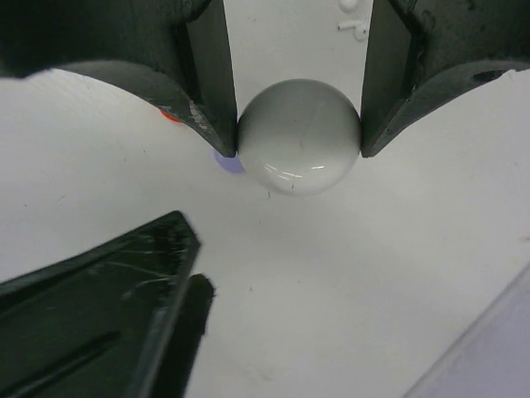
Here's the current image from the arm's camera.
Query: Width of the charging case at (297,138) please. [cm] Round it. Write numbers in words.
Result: five centimetres
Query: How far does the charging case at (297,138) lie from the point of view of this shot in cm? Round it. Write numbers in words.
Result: thirteen centimetres
